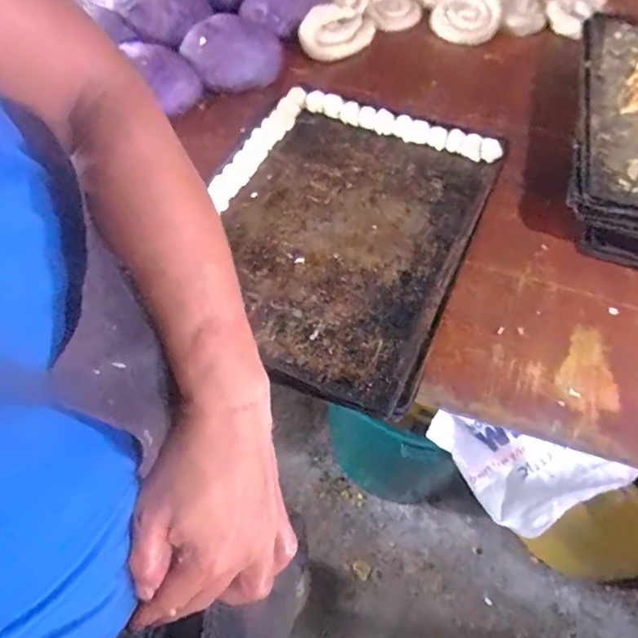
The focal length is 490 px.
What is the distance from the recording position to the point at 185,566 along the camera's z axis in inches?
10.52

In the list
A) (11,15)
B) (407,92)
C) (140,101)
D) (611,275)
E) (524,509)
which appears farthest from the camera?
(407,92)

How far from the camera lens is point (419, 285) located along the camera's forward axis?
0.544 m

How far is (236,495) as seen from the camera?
0.897 feet

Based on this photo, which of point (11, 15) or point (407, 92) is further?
point (407, 92)

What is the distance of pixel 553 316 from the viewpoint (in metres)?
0.558

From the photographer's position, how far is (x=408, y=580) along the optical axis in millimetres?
1107

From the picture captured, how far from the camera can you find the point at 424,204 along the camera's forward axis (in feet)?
2.042

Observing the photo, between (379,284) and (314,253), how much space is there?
0.287ft

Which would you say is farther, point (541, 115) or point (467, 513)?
point (467, 513)

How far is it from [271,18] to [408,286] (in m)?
0.622

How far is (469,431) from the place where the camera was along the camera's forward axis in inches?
28.88

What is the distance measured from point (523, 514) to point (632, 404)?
28.6cm

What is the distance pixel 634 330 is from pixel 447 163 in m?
0.306

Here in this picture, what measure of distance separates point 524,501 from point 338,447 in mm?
591

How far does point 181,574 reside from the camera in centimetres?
26.9

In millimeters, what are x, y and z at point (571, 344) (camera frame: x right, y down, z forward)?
(275, 28, 530)

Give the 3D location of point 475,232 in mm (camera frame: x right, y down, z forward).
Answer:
(186, -102, 580)

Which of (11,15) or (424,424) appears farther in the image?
(424,424)

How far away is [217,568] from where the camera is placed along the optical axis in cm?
26.9

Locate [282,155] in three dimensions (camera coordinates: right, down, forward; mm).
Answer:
(-50, -224, 673)

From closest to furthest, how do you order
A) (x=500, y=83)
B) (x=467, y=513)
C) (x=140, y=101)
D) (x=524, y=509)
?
(x=140, y=101) → (x=524, y=509) → (x=500, y=83) → (x=467, y=513)

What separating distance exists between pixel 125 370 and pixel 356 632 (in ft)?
3.434
